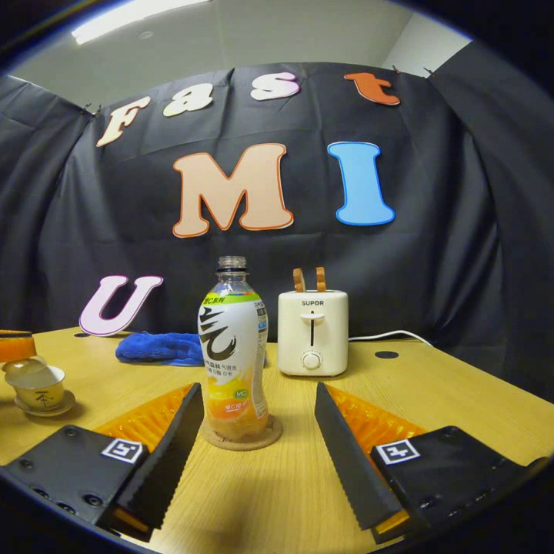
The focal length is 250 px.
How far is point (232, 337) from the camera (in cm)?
19.8
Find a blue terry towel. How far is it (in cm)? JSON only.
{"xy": [171, 348], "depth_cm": 46.5}
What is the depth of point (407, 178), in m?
0.574
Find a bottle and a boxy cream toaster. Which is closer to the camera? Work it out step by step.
Bottle: at (232, 320), depth ≈ 19.8 cm
Boxy cream toaster: at (312, 332), depth ≈ 40.7 cm
Compare the depths: 19.8 < 40.7
Closer to the camera: bottle
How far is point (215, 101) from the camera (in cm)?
75.4
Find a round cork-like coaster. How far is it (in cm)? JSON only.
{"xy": [260, 441], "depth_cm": 21.3}
